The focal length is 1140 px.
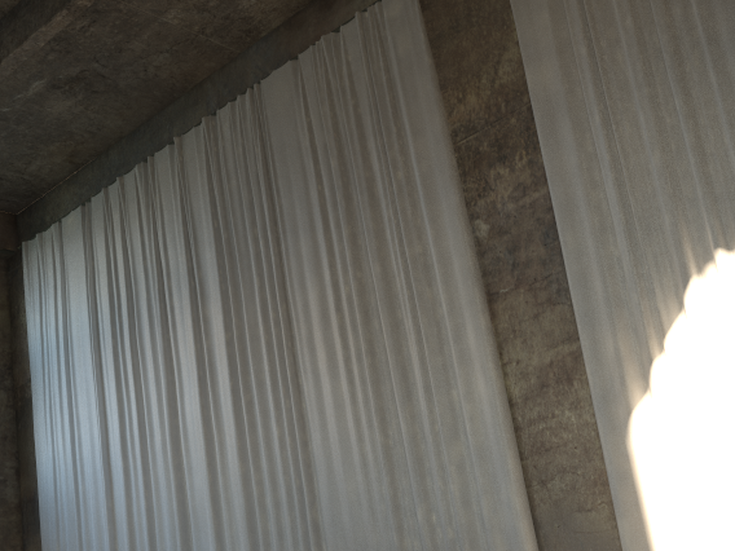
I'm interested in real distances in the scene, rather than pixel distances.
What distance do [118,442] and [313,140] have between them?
4644mm

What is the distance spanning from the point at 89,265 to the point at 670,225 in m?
8.74

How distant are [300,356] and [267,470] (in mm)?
1306

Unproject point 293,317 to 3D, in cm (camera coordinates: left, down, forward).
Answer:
(81, 47, 1268)

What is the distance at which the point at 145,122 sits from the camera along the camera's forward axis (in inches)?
615

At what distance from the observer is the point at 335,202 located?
1257 cm

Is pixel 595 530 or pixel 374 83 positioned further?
pixel 374 83

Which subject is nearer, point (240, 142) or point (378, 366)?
point (378, 366)

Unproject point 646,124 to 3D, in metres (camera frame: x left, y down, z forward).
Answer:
(-2.44, -1.32, 9.90)

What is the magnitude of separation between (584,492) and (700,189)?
2824 mm

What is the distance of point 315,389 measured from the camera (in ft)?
40.1

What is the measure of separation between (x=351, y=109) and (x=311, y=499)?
4240 millimetres

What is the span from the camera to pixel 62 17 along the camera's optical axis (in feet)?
40.9

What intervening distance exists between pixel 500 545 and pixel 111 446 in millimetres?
6280

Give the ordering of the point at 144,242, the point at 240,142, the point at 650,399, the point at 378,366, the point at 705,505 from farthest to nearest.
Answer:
1. the point at 144,242
2. the point at 240,142
3. the point at 378,366
4. the point at 650,399
5. the point at 705,505

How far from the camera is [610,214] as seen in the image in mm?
10121

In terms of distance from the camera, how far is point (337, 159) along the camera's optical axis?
496 inches

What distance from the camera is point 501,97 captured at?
1139 cm

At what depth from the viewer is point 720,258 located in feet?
30.0

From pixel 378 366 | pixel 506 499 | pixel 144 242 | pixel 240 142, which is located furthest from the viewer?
pixel 144 242

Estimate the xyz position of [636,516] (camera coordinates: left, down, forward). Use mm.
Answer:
(-2250, 2024, 9293)

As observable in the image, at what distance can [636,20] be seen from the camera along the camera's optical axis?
10.2 metres

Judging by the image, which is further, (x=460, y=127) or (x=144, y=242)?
(x=144, y=242)
